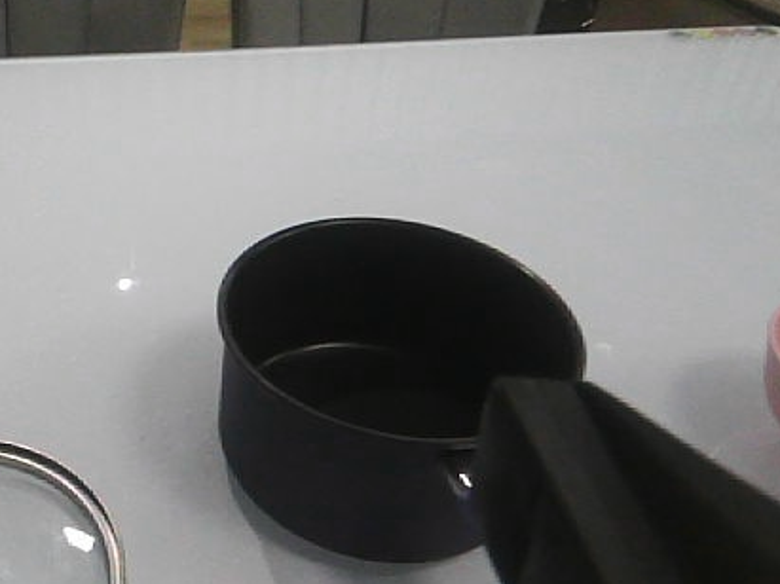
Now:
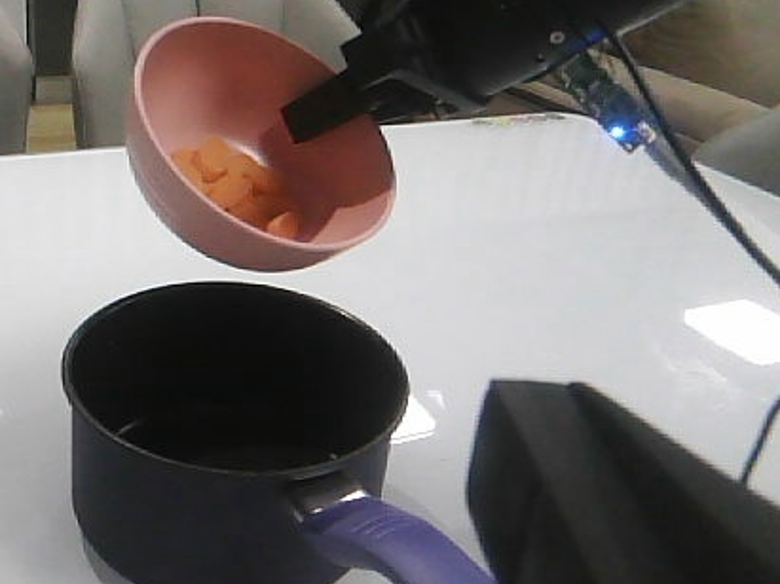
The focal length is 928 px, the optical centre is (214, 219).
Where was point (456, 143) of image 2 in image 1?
[649, 55]
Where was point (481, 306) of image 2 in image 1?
[663, 249]
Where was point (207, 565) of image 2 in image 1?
[351, 517]
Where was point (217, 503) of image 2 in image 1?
[367, 462]
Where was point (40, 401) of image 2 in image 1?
[189, 318]
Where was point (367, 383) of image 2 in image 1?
[534, 342]
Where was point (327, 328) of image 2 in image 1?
[494, 279]
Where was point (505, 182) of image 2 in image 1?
[703, 106]
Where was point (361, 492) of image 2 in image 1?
hidden
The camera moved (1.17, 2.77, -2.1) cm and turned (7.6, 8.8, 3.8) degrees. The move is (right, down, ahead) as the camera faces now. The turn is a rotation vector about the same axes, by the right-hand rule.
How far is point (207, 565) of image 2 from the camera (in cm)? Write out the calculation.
Match in image 1: (351, 517)
Lens distortion: small
With the camera's turn undone = (351, 517) rotated by (-7.6, -8.8, -3.8) degrees = (235, 649)
Shift in y = 649 − 565 = 84 px
Pixels from centre = 649 − 219 = 430 px
Depth = (focal length × move down − pixels from centre × move ahead) / shift = (928 × 2.77 − 430 × (-2.1)) / 84 = (2570.56 − (-903)) / 84 = 3473.56 / 84 = 41.4 cm
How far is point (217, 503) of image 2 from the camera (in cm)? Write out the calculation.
Match in image 1: (367, 462)
Lens distortion: small
With the camera's turn undone = (367, 462) rotated by (-7.6, -8.8, -3.8) degrees = (247, 588)
Shift in y = 588 − 503 = 85 px
Pixels from centre = 588 − 219 = 369 px
Depth = (focal length × move down − pixels from centre × move ahead) / shift = (928 × 2.77 − 369 × (-2.1)) / 85 = (2570.56 − (-774.9)) / 85 = 3345.46 / 85 = 39.4 cm
